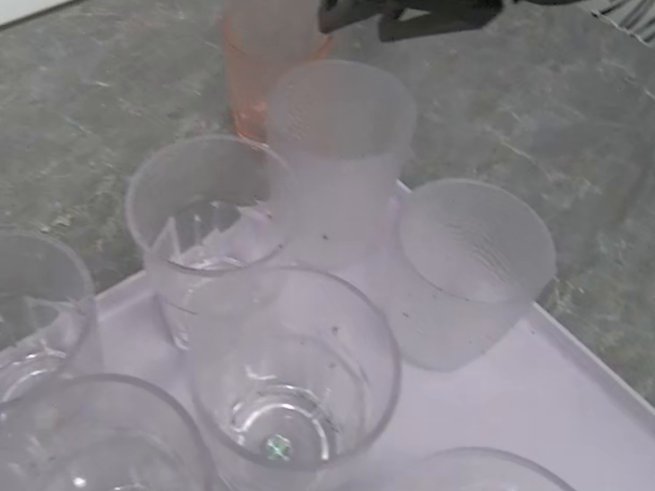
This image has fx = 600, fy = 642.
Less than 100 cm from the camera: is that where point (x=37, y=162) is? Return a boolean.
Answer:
True
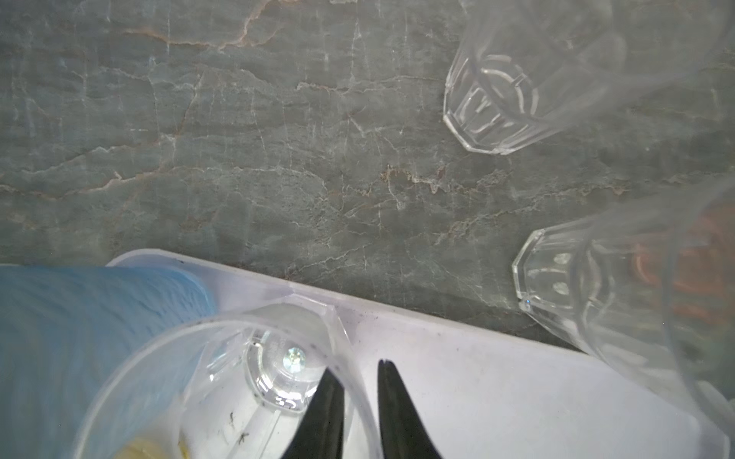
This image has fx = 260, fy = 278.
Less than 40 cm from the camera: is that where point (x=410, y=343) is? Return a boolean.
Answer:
True
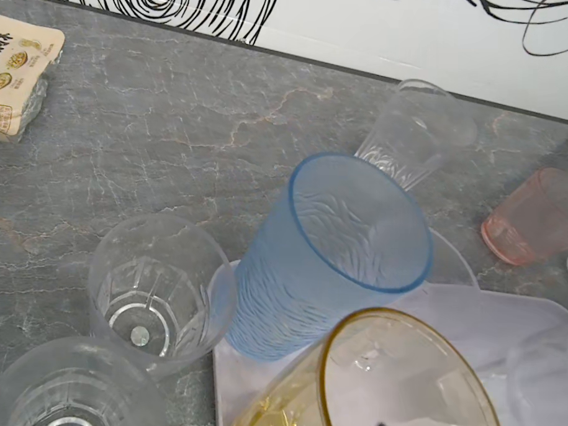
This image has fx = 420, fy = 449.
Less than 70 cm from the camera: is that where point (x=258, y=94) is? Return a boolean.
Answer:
True
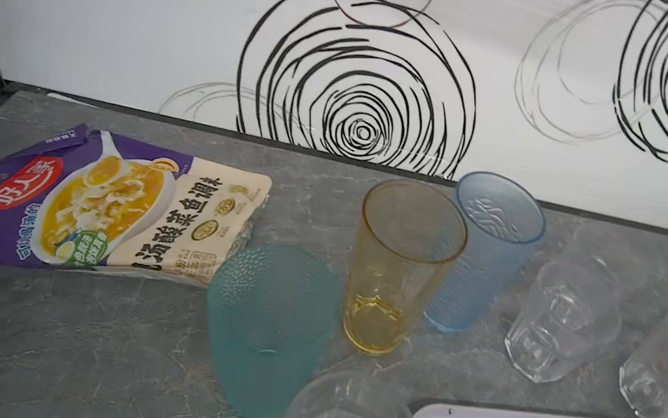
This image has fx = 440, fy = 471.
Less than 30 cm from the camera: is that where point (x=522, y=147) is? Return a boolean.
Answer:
False
